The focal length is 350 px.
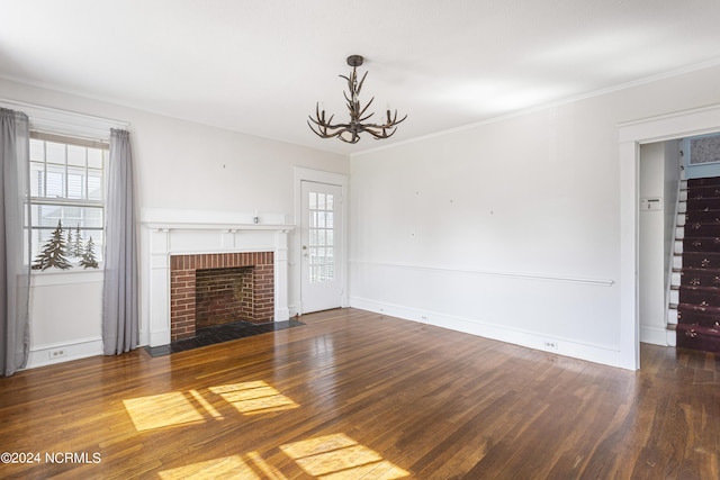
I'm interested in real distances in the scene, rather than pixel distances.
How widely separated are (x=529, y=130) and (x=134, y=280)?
15.9 feet

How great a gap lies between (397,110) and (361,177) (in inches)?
83.1

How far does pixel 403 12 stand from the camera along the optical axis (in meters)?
2.36

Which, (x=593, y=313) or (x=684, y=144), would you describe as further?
(x=684, y=144)

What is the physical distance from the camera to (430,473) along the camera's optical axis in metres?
1.96

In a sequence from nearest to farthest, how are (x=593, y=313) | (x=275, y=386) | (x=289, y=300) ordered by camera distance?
1. (x=275, y=386)
2. (x=593, y=313)
3. (x=289, y=300)

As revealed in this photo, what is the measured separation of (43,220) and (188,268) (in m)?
1.46

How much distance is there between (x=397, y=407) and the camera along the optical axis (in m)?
2.70

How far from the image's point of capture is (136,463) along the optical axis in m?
2.04

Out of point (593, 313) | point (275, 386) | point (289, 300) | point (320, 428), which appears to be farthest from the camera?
point (289, 300)

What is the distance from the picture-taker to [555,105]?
3.90 meters

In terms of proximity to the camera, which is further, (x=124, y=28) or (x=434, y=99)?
(x=434, y=99)

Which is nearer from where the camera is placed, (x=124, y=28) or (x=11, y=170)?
(x=124, y=28)

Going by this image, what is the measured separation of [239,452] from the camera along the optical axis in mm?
2150

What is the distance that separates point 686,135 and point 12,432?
5715 millimetres

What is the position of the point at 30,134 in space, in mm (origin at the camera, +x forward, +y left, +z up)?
(3465, 3228, 1038)

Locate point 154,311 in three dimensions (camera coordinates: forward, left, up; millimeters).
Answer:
(4141, 2407, -844)

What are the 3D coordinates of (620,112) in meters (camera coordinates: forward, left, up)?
(3.49, -2.58, 1.26)

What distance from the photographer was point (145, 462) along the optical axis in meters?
2.04

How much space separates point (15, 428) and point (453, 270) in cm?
448

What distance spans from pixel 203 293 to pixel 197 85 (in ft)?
9.05

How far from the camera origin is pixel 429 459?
6.87ft

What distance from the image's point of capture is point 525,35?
262 centimetres
